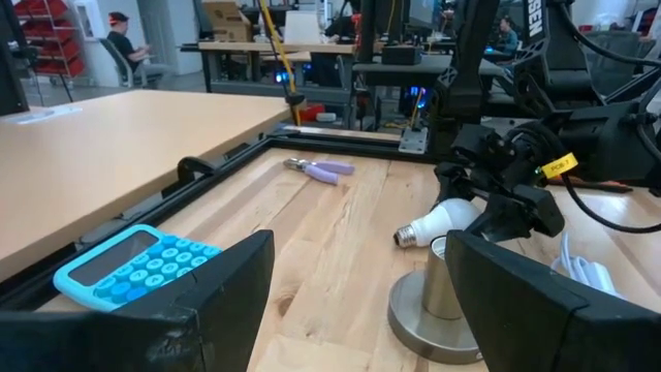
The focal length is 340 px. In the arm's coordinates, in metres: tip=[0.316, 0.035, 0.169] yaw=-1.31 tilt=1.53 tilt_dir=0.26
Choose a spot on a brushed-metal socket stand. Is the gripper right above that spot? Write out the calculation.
Brushed-metal socket stand: pixel (439, 305)
Going straight down, the gripper lands: below the image
Offset right in the image ≈ 0.081 m
Offset up in the image ≈ 0.134 m
Image right, in the arm's axes = (cos(yaw), sin(yaw)) = (cos(-1.31), sin(-1.31)) = (0.258, -0.966)
Image up, in the arm's axes = (-sin(yaw), cos(yaw)) = (0.966, 0.258)
Move = offset right × image right + offset up × image up = 0.081 × (0.258, -0.966) + 0.134 × (0.966, 0.258) = (0.150, -0.044) m
Target = tip + move = (0.316, 0.035) + (0.150, -0.044) = (0.466, -0.009) m
Distance to move = √(0.150² + (-0.044)²) = 0.156 m
Lined up (within 0.02 m)? 0.156 ≥ 0.02, so no
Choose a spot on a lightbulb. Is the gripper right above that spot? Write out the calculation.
Lightbulb: pixel (439, 221)
Going straight down, the gripper lands: below the image
Offset right in the image ≈ 0.118 m
Offset up in the image ≈ 0.265 m
Image right, in the arm's axes = (cos(yaw), sin(yaw)) = (cos(-1.31), sin(-1.31)) = (0.258, -0.966)
Image up, in the arm's axes = (-sin(yaw), cos(yaw)) = (0.966, 0.258)
Move = offset right × image right + offset up × image up = 0.118 × (0.258, -0.966) + 0.265 × (0.966, 0.258) = (0.286, -0.046) m
Target = tip + move = (0.316, 0.035) + (0.286, -0.046) = (0.602, -0.011) m
Distance to move = √(0.286² + (-0.046)²) = 0.290 m
Lined up (within 0.02 m)? 0.290 ≥ 0.02, so no
